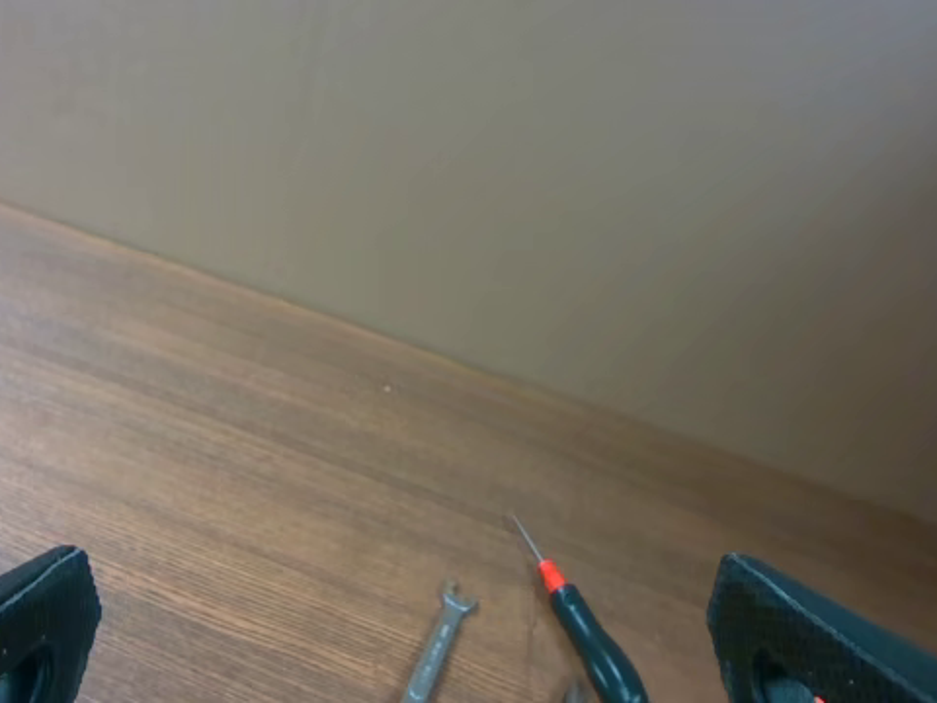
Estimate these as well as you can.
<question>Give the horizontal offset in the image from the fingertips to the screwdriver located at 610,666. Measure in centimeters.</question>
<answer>10.4 centimeters right</answer>
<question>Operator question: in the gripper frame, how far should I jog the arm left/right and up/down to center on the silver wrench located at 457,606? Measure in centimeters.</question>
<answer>2.9 centimeters right, 20.0 centimeters down</answer>
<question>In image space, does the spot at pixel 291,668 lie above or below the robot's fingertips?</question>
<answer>Below</answer>
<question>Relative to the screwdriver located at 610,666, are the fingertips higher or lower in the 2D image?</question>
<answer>Higher</answer>
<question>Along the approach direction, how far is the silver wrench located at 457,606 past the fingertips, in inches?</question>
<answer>Roughly 7.3 inches</answer>
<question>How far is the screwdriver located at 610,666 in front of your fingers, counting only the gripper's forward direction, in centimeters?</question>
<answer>Roughly 15.2 centimeters</answer>
